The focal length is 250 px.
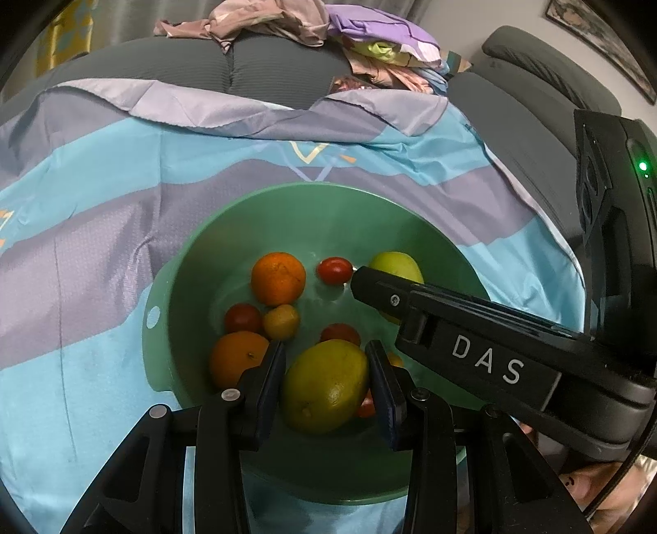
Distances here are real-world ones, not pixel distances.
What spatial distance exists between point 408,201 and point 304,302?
26.2 centimetres

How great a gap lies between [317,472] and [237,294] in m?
0.135

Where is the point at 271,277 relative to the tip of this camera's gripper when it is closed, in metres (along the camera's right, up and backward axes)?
(-0.039, 0.038, -0.046)

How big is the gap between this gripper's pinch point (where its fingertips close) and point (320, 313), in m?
0.075

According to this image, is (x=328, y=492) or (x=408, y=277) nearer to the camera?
(x=328, y=492)

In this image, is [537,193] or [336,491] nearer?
[336,491]

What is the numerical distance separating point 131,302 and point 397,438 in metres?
0.192

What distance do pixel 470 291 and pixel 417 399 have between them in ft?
0.432

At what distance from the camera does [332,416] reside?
85mm

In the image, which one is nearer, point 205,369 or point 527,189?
point 205,369

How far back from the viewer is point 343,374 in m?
0.091

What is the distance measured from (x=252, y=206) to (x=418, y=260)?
0.139 meters

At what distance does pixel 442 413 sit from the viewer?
0.208ft

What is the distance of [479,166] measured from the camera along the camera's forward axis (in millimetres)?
448

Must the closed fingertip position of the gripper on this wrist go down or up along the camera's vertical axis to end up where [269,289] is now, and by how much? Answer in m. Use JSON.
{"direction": "up", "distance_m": 0.029}

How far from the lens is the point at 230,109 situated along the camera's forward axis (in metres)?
0.329

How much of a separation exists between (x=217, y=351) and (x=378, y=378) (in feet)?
0.306

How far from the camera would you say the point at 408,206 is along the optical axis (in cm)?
35.8

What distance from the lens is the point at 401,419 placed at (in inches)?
2.64

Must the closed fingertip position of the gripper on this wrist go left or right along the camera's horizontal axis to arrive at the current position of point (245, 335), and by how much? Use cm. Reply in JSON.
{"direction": "left", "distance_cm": 4.8}

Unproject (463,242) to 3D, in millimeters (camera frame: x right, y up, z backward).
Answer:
(219, 63, -361)

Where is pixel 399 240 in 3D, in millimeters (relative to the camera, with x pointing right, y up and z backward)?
(61, 34, -207)

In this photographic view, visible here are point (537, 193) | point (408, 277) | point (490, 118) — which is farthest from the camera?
point (490, 118)

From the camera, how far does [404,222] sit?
19.7cm

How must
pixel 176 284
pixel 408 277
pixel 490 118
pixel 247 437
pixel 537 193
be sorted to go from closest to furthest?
pixel 247 437
pixel 176 284
pixel 408 277
pixel 537 193
pixel 490 118

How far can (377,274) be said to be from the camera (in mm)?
124

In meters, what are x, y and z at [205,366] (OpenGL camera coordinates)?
(-0.071, -0.049, -0.129)
